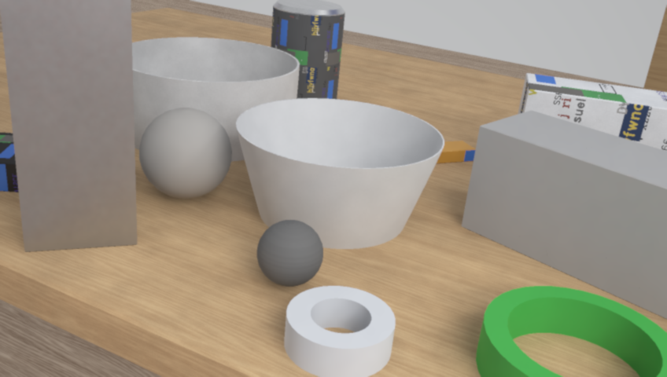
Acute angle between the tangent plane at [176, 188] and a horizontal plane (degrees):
60
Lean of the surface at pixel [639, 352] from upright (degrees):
0
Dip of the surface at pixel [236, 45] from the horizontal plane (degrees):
89
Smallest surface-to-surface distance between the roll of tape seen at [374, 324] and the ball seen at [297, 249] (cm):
2
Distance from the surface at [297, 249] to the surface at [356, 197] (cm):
6
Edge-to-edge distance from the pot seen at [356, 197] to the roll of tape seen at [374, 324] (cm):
7
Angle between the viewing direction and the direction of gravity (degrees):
66
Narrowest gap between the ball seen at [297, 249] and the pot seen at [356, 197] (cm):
2
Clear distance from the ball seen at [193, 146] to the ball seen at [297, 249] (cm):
9
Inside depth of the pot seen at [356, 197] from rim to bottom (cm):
6
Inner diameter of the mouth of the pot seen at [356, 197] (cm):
14
